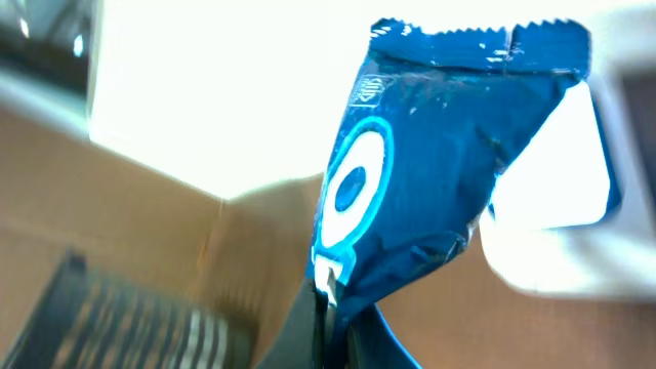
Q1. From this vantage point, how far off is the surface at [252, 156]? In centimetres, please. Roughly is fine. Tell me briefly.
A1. Around 60 centimeters.

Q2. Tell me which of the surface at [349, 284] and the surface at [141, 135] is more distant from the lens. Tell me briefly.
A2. The surface at [141, 135].

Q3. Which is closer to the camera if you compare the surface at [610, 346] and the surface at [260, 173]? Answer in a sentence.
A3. It's the surface at [610, 346].

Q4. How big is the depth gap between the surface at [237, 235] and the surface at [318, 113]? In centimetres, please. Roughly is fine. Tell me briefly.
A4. Something like 33 centimeters.

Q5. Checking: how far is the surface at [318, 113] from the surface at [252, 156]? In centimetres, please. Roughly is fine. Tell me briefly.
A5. About 22 centimeters.

